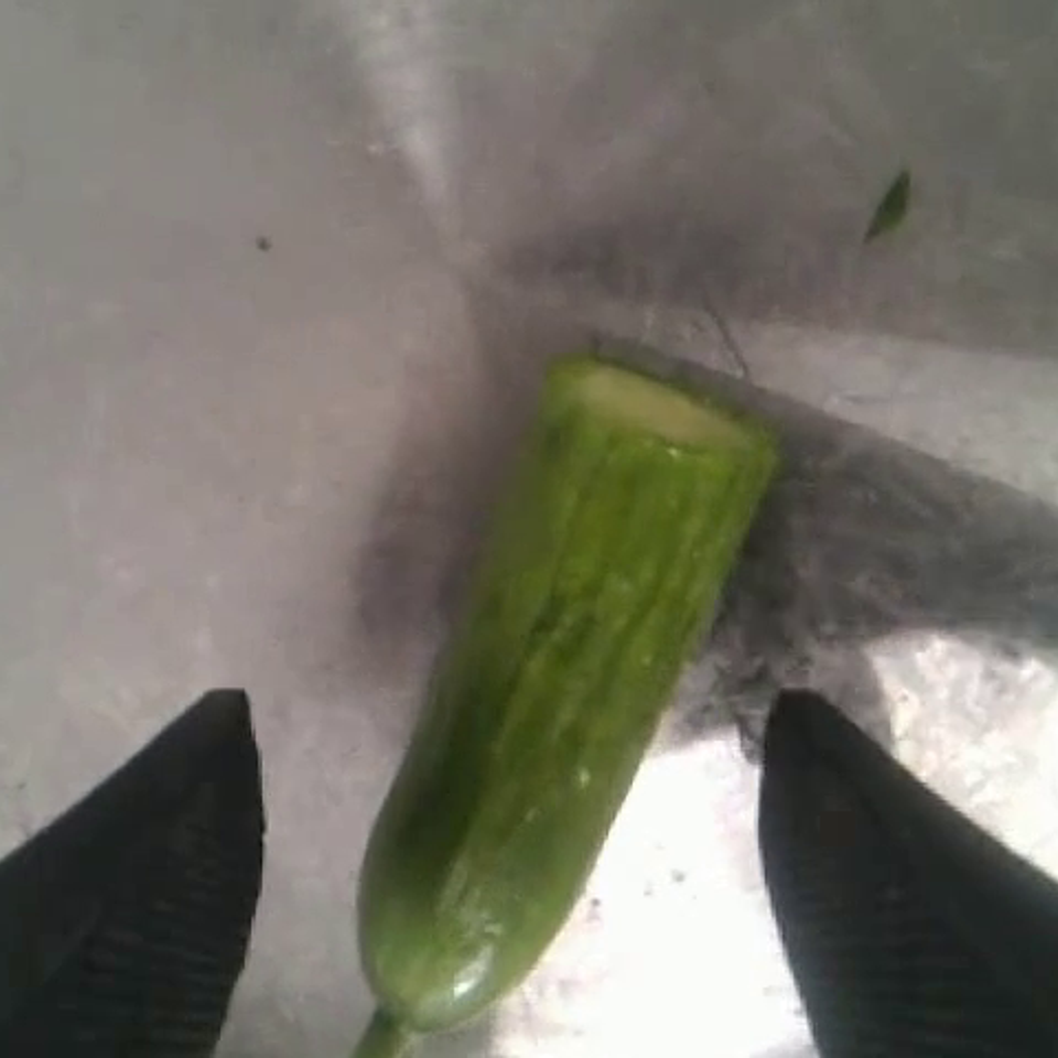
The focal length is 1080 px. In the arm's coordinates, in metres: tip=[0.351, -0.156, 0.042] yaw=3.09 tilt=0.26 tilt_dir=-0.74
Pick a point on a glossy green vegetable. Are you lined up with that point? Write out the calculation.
Glossy green vegetable: pixel (558, 706)
Spot straight below the gripper: (513, 769)
Error right in the image ≈ 0.006 m
Error up in the image ≈ 0.011 m
Image right, in the arm's axes = (cos(yaw), sin(yaw)) = (cos(3.09), sin(3.09)) = (-0.999, 0.052)
Image up, in the arm's axes = (-sin(yaw), cos(yaw)) = (-0.052, -0.999)
Move = error right × image right + error up × image up = 0.006 × (-0.999, 0.052) + 0.011 × (-0.052, -0.999) = (-0.007, -0.011) m
New position = tip + move = (0.351, -0.156) + (-0.007, -0.011) = (0.344, -0.167) m
Distance to move = √((-0.007)² + (-0.011)²) = 0.013 m
Lined up (within 0.02 m)? 0.013 < 0.02, so yes
